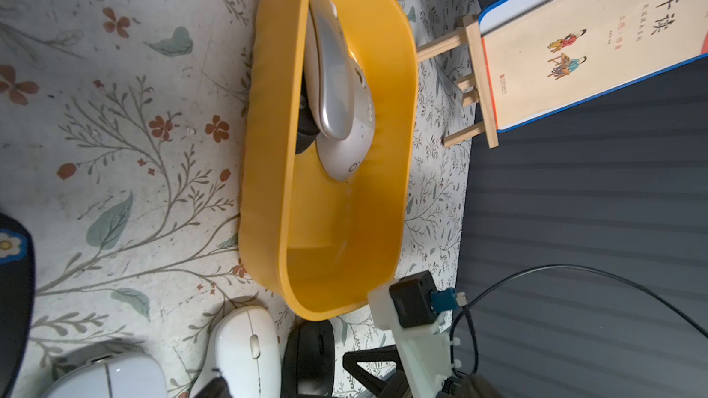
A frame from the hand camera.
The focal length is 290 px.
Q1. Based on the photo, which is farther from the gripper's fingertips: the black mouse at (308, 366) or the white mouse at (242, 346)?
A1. black mouse

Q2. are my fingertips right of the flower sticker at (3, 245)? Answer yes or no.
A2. yes

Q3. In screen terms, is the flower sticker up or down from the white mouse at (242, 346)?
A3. up

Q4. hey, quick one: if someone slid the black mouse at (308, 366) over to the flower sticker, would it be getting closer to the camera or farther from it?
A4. closer

